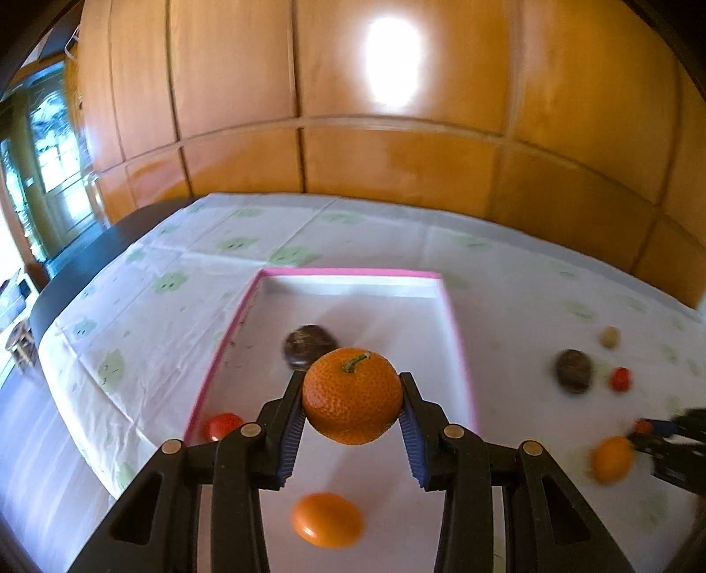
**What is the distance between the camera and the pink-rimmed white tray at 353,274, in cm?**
26.8

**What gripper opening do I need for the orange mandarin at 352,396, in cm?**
3.7

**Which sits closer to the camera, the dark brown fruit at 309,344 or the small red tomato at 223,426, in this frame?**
small red tomato

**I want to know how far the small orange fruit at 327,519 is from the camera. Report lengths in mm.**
108

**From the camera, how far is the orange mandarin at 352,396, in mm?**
87

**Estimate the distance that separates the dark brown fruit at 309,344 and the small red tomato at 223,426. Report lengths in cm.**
8.9

